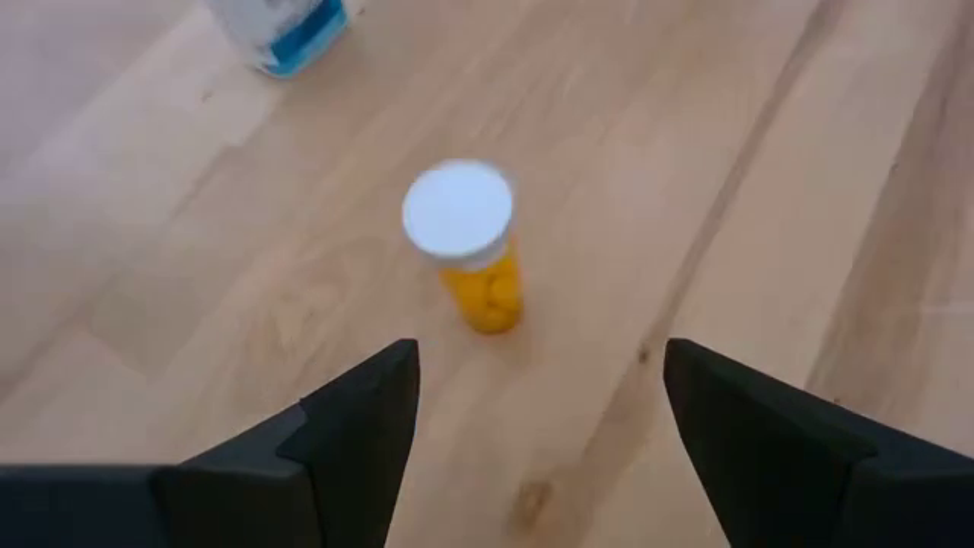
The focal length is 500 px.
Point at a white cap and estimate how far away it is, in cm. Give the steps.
Pixel: (458, 204)
Opposite edges: (404, 214), (512, 214)
Size in pixels = 512 - 404 = 108 px
Actual size: about 2.6 cm
Depth = focal length * actual size / size in pixels = 500 * 2.6 / 108 = 12.0 cm
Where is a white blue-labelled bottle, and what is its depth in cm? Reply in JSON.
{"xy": [282, 31], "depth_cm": 21.0}
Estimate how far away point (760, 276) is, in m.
0.16
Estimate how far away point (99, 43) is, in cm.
25.5
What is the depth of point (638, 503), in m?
0.14
